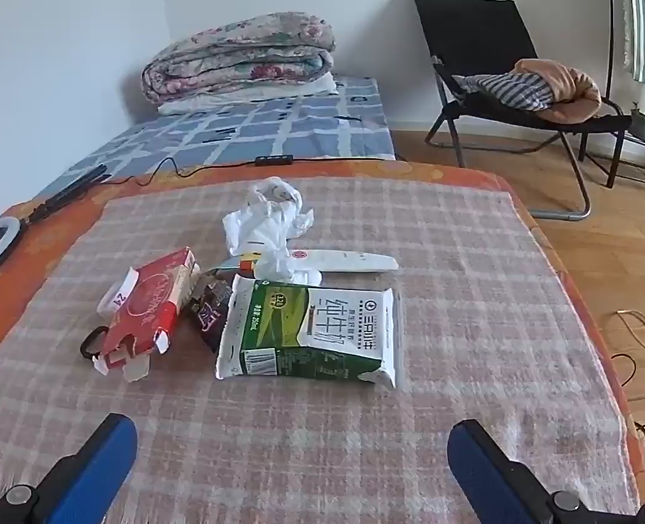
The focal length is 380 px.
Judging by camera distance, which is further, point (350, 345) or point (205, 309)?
point (205, 309)

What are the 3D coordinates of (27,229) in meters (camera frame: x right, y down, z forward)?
(-0.600, -0.088, 0.596)

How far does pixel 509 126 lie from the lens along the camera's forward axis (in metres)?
1.70

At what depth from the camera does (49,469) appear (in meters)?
0.21

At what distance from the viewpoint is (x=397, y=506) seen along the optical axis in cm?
20.3

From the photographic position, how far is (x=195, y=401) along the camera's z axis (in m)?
0.27

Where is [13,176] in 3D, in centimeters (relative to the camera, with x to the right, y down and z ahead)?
(-85.5, -27.8, 77.3)

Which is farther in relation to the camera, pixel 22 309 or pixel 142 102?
pixel 142 102

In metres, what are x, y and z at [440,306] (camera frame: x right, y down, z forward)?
(0.114, 0.041, 0.350)

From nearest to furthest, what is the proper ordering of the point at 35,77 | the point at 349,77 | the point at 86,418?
the point at 86,418 < the point at 35,77 < the point at 349,77

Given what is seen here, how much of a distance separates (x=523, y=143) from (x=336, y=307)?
6.006 ft

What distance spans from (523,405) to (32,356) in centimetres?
48.3

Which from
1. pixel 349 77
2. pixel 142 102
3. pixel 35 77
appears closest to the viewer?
pixel 35 77

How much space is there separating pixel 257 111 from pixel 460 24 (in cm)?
102.5

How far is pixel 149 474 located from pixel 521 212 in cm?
56.3

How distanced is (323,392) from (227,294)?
114mm

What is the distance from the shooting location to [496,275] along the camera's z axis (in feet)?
1.27

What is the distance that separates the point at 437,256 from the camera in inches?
16.33

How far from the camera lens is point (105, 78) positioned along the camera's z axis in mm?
1149

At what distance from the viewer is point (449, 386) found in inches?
10.87

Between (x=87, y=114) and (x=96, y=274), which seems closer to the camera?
(x=96, y=274)

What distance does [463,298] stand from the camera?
358mm

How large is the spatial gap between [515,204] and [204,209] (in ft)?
1.53
